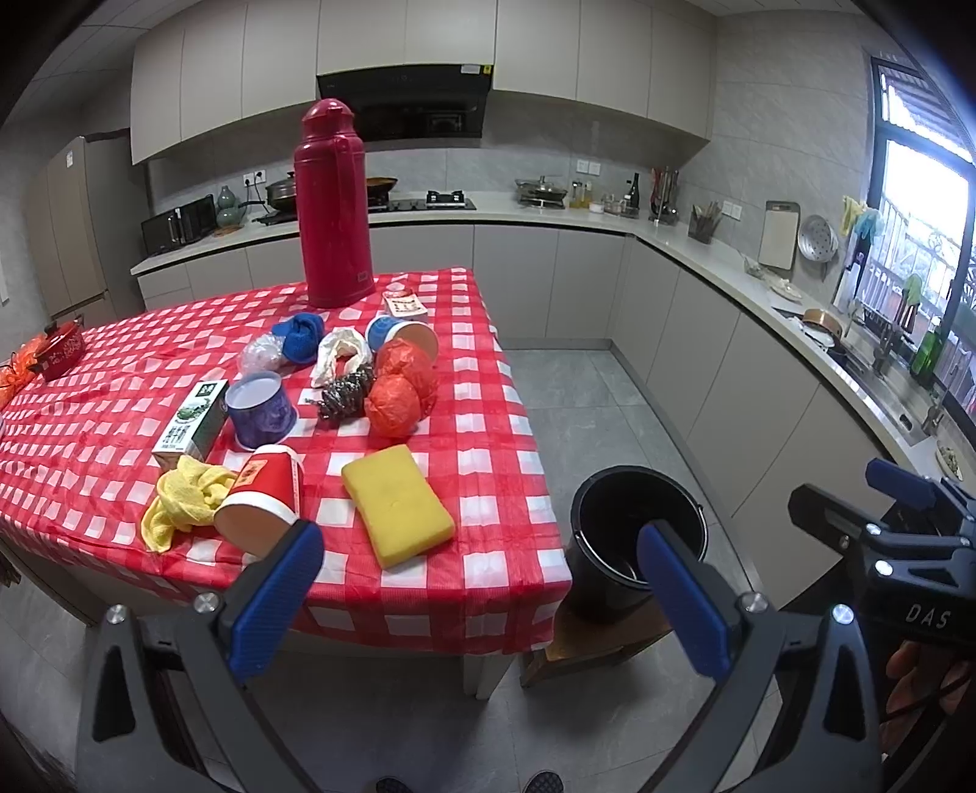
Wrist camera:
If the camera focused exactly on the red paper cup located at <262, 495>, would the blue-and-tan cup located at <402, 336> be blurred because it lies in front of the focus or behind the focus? Behind the focus.
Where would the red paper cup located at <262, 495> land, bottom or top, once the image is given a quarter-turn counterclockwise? Bottom.
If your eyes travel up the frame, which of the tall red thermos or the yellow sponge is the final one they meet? The tall red thermos.
